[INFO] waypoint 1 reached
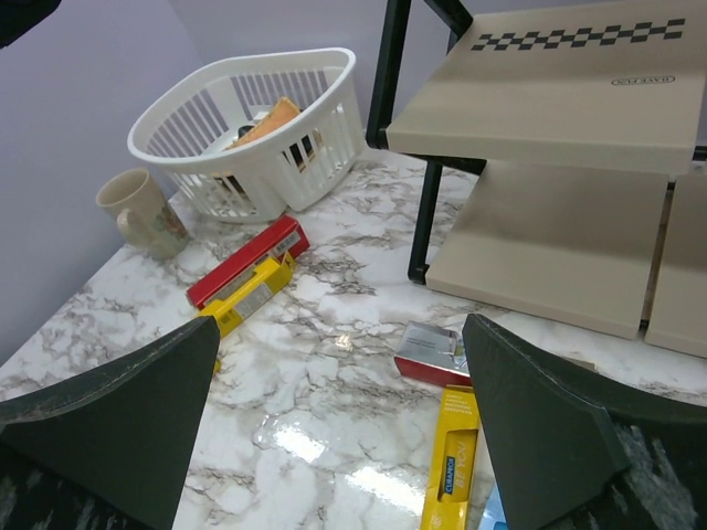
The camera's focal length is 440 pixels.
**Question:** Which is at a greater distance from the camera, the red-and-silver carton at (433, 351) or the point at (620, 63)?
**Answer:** the red-and-silver carton at (433, 351)

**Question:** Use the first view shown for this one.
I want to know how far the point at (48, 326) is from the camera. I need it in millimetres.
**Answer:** 735 millimeters

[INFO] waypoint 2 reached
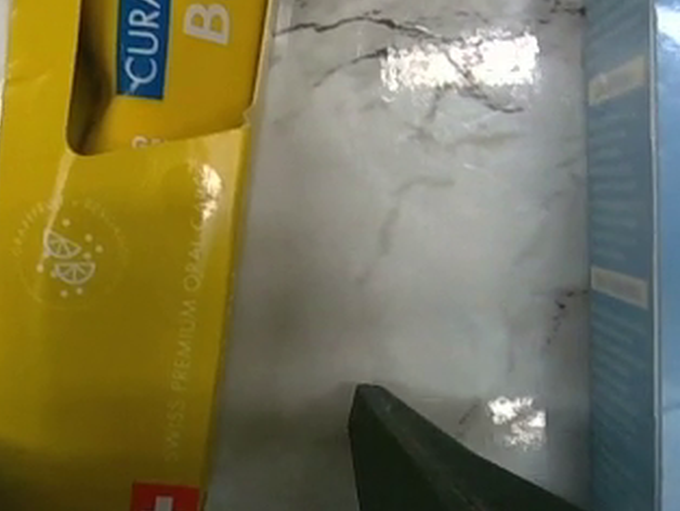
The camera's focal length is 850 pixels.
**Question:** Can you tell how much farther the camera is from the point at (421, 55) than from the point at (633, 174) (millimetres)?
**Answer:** 24 millimeters

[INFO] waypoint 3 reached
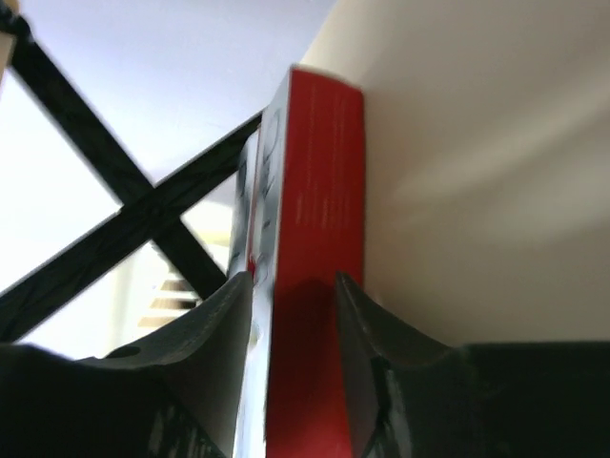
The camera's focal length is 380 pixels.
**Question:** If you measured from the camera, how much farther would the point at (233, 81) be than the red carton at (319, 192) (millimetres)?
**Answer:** 207 millimeters

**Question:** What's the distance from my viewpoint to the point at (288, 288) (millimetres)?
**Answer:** 150 millimeters

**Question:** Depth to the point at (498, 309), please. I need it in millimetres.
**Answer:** 96 millimeters

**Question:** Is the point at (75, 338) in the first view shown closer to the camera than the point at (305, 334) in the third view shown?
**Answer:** no

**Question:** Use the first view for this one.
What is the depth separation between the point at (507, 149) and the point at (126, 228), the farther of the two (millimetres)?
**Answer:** 312 millimeters

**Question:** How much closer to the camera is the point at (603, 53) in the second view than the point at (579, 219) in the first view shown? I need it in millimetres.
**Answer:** 384 millimeters

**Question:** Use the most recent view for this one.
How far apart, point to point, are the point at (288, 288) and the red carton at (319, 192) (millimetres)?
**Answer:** 43 millimeters

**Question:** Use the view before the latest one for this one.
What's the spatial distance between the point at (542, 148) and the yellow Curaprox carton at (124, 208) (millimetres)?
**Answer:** 74 millimeters

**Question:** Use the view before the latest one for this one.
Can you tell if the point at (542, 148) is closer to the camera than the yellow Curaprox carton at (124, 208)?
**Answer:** no

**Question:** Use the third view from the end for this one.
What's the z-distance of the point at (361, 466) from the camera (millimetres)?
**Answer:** 433 millimeters

